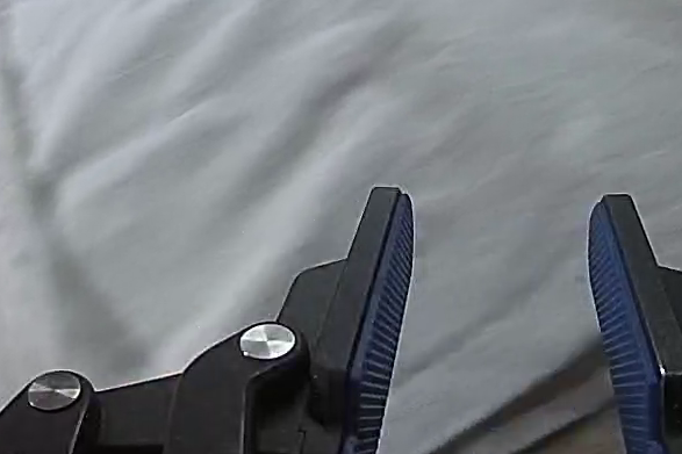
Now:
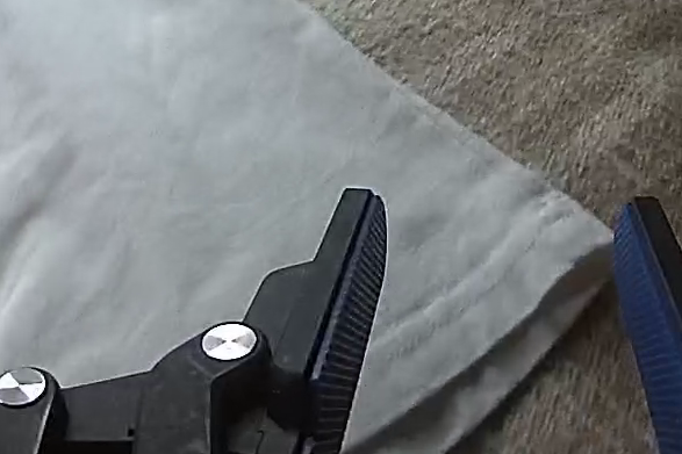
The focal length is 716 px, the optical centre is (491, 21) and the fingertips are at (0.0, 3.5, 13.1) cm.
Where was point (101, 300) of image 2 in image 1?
[441, 153]
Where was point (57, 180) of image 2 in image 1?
[388, 52]
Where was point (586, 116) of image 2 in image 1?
out of view
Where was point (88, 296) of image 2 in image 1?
[428, 149]
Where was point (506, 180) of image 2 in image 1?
out of view
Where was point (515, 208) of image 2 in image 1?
out of view
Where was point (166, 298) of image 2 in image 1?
[516, 150]
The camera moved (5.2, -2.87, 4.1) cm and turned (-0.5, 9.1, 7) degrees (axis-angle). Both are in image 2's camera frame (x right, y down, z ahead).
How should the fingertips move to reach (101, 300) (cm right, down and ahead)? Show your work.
Match in image 1: (441, 153)
Lens distortion: too large to triangulate
Depth ≈ 13.6 cm
Right of the camera ≈ -8.8 cm
Down from the camera ≈ 6.3 cm
Offset = (right, down, depth) − fingertips = (-8.8, 6.3, 13.6) − (0.0, 3.5, 13.1) = (-8.8, 2.8, 0.5) cm
Between the fingers? no
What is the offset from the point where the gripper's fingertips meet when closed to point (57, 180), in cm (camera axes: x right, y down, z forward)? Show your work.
Match in image 1: (388, 52)
Lens distortion: too large to triangulate
Depth ≈ 15.9 cm
Right of the camera ≈ -11.4 cm
Down from the camera ≈ 4.2 cm
Offset = (right, down, depth) − fingertips = (-11.4, 4.2, 15.9) − (0.0, 3.5, 13.1) = (-11.4, 0.7, 2.8) cm
Between the fingers? no
